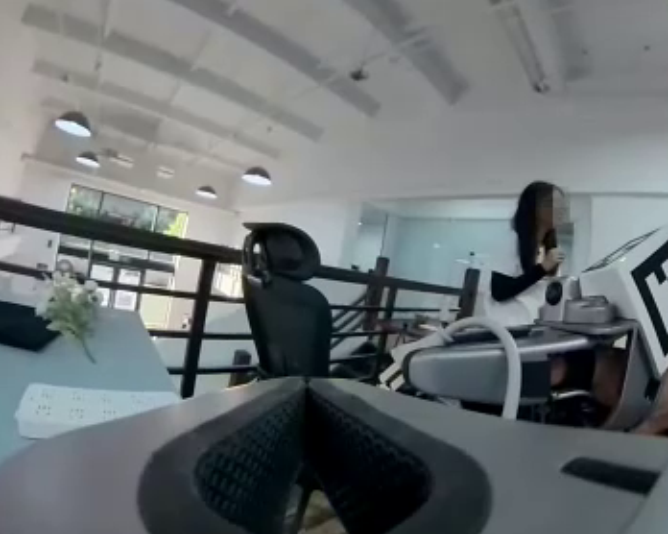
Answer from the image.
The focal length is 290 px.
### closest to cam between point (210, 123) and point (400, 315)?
point (400, 315)

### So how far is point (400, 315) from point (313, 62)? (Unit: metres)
3.60

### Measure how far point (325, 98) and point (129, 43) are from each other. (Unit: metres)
3.28

